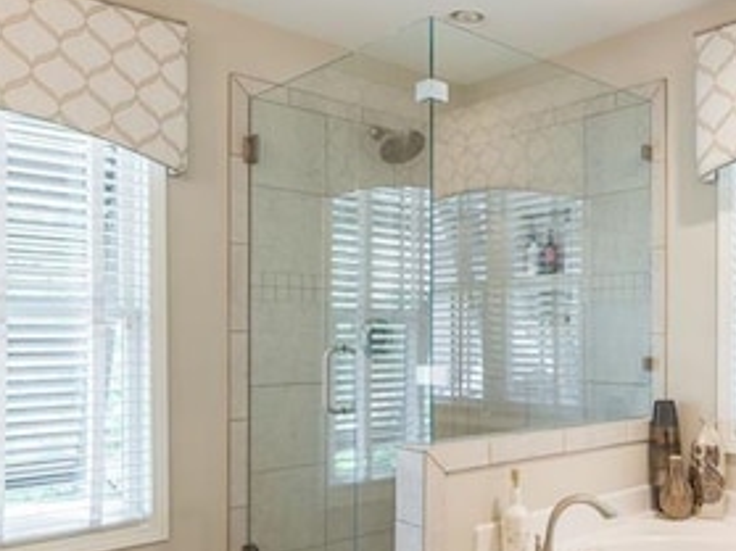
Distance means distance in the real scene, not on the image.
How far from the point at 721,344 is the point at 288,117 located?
189 centimetres

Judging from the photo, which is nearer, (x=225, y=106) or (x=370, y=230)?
(x=370, y=230)

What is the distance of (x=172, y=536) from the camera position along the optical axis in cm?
297

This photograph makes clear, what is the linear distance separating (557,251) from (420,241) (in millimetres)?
694

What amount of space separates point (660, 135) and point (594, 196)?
0.37 m

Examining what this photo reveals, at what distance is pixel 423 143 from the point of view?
247 cm

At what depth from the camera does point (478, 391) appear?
2524 mm

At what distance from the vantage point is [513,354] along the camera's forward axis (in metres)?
2.74

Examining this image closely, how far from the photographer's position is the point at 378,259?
2.63 metres

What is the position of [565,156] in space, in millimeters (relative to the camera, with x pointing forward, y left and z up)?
(2904, -785, 465)

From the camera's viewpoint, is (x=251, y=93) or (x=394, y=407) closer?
(x=394, y=407)

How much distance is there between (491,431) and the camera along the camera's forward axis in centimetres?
240

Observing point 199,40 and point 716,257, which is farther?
point 199,40

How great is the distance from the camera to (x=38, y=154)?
9.43 ft

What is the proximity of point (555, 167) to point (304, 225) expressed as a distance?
988 millimetres

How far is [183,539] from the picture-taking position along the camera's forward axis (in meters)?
2.99

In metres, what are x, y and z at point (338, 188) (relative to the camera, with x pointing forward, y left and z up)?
(2.88, 0.07, 0.30)

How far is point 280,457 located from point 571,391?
1171 mm

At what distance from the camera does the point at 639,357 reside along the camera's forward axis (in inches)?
111

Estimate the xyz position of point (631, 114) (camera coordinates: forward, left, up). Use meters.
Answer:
(2.96, -1.08, 0.66)

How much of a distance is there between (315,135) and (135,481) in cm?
144
